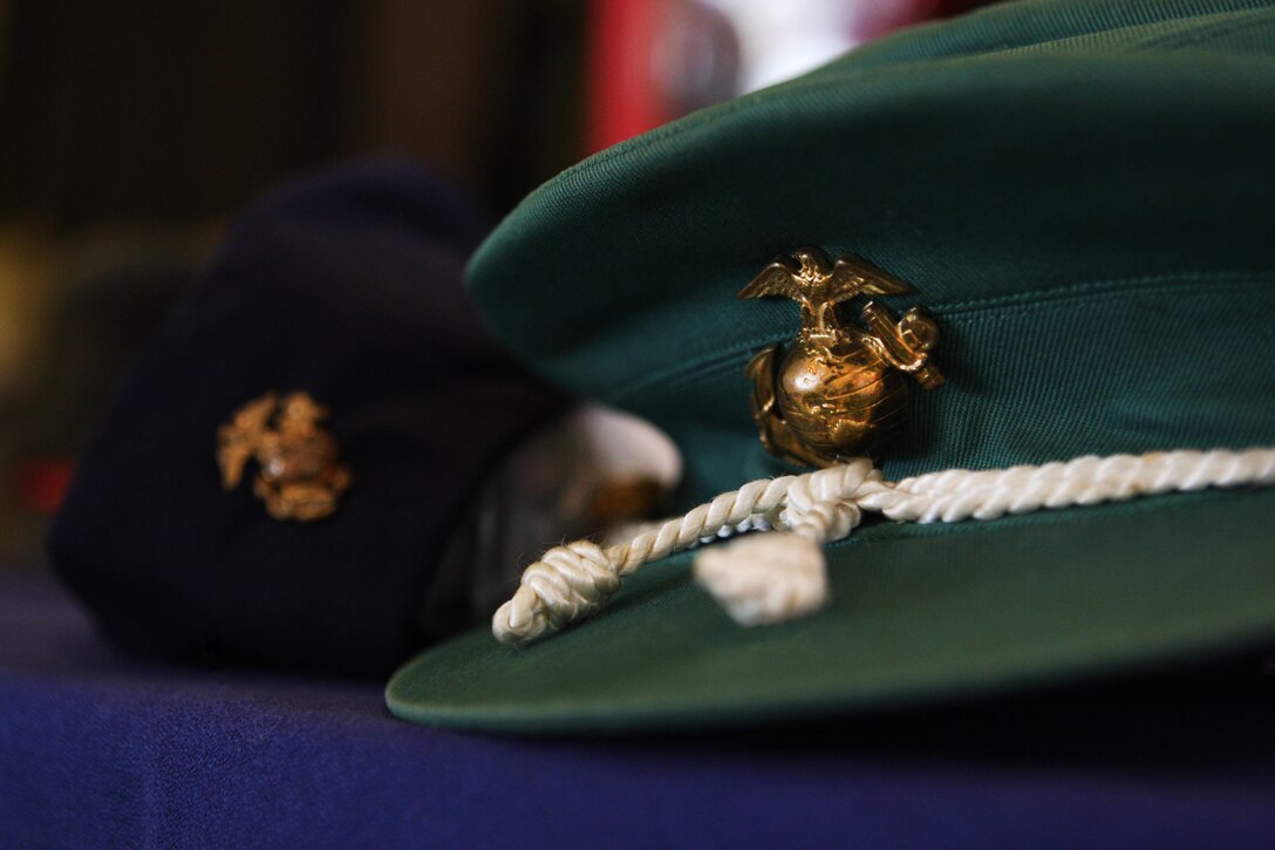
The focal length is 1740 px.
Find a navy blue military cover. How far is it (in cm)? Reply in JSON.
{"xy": [389, 423], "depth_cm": 47.7}
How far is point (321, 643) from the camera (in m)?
0.45
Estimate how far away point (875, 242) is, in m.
0.36
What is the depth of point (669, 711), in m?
0.30
